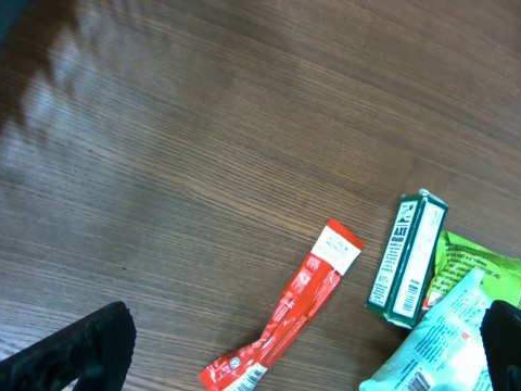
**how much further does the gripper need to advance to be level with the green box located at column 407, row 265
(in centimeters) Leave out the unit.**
13.4

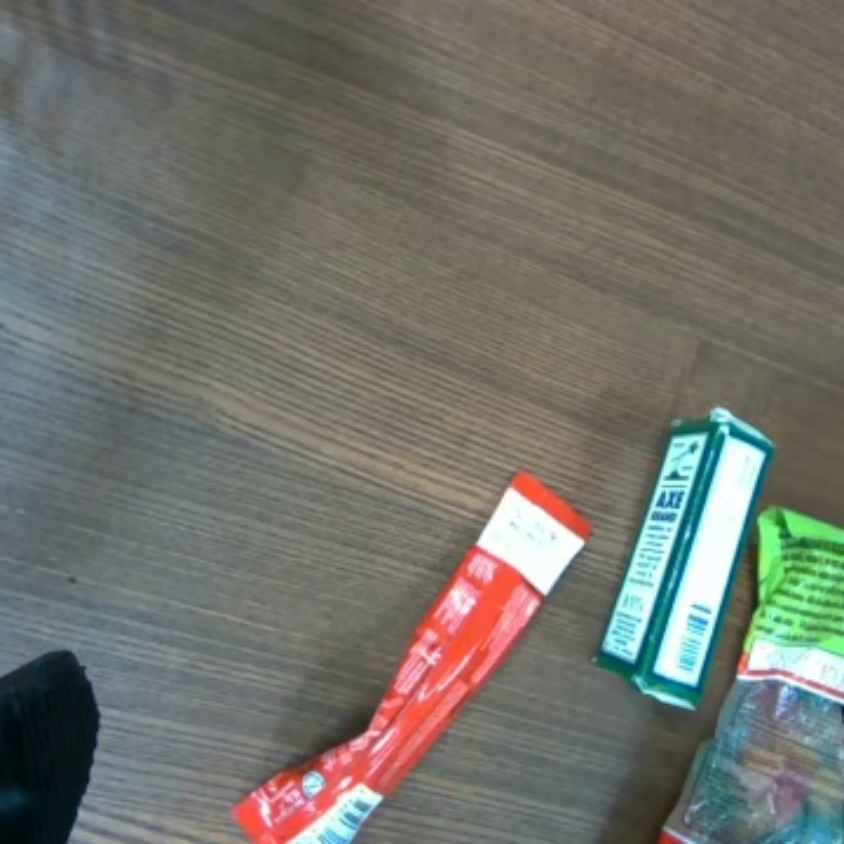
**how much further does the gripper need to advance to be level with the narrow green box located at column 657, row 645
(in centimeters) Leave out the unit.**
12.4

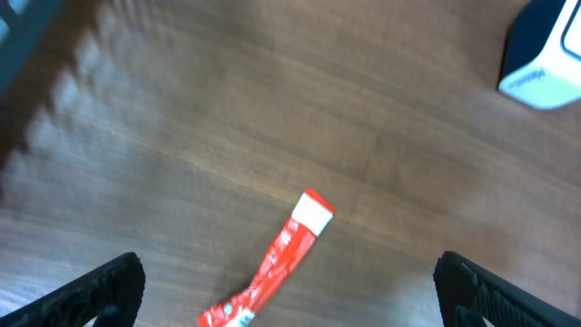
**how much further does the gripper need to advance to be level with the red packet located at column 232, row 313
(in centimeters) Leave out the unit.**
9.1

